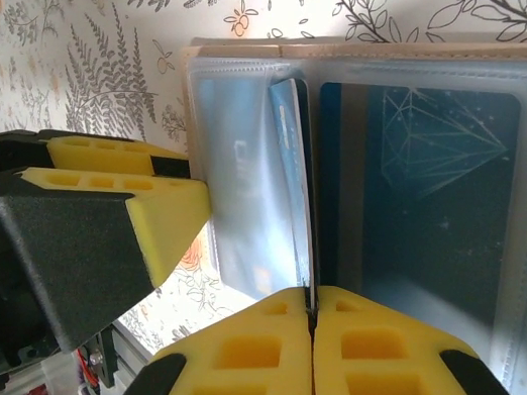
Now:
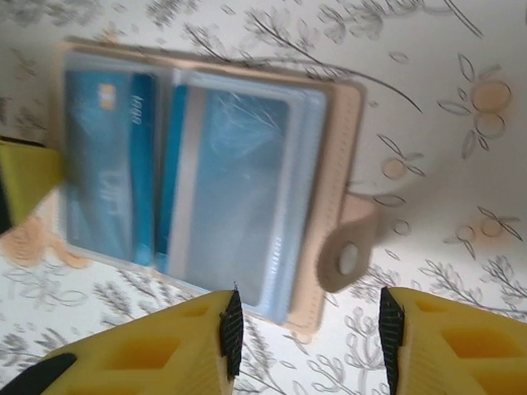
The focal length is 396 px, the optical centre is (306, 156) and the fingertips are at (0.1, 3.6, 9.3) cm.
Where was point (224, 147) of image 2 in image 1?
[403, 178]
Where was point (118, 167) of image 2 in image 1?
[269, 204]
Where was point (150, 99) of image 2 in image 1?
[292, 112]
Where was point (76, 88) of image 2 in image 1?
[209, 101]
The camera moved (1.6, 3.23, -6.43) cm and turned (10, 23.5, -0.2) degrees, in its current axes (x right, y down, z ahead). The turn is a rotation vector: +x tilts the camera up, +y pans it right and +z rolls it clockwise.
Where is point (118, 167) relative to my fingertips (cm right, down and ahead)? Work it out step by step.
Match in image 1: (269, 204)
Lens distortion: small
Without the rotation = (269, 204) rotated by (-10, -23.5, 0.2) degrees = (82, 289)
Shift in y = 289 - 167 = 122 px
Pixels from centre = 289 - 156 = 133 px
Depth = (focal length * move down - pixels from centre * move ahead) / shift = (396 * 3.23 - 133 * (-6.43)) / 122 = (1279.08 - (-855.19)) / 122 = 2134.27 / 122 = 17.5 cm
Right of the camera = (x - centre x) * depth / focal length = (118 - 306) * 17.5 / 396 = -8.3 cm
Down from the camera = (y - centre y) * depth / focal length = (167 - 156) * 17.5 / 396 = 0.5 cm
Offset = (right, down, depth) - fingertips = (-8.3, 0.5, 17.5) - (0.1, 3.6, 9.3) = (-8.4, -3.1, 8.2) cm
Is that point where the fingertips would close? no
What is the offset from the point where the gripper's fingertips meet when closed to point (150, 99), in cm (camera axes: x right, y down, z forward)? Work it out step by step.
Match in image 1: (292, 112)
Lens distortion: small
Without the rotation = (292, 112) rotated by (-10, -23.5, 0.2) degrees = (117, 181)
Shift in y = 181 - 99 = 82 px
Pixels from centre = 181 - 156 = 25 px
Depth = (focal length * move down - pixels from centre * move ahead) / shift = (396 * 3.23 - 25 * (-6.43)) / 82 = (1279.08 - (-160.75)) / 82 = 1439.83 / 82 = 17.6 cm
Right of the camera = (x - centre x) * depth / focal length = (150 - 306) * 17.6 / 396 = -6.9 cm
Down from the camera = (y - centre y) * depth / focal length = (99 - 156) * 17.6 / 396 = -2.5 cm
Offset = (right, down, depth) - fingertips = (-6.9, -2.5, 17.6) - (0.1, 3.6, 9.3) = (-7.0, -6.1, 8.3) cm
Is that point where the fingertips would close? no
